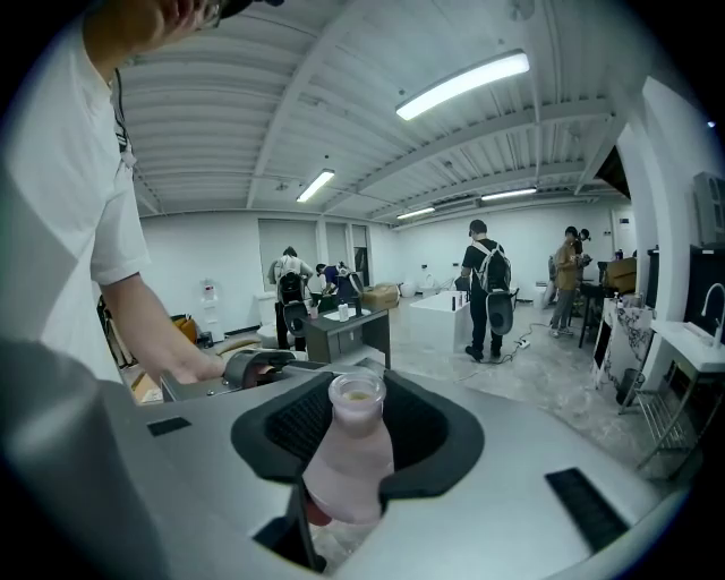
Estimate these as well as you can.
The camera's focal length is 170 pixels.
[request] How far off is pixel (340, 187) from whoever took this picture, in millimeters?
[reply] approx. 3402 mm
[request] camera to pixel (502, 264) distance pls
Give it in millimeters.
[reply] approx. 1534 mm
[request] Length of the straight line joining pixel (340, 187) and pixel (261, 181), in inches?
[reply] approx. 63.9 in
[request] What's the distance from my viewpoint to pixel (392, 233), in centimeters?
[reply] approx. 608.1 cm
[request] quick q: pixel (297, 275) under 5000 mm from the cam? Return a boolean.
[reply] true
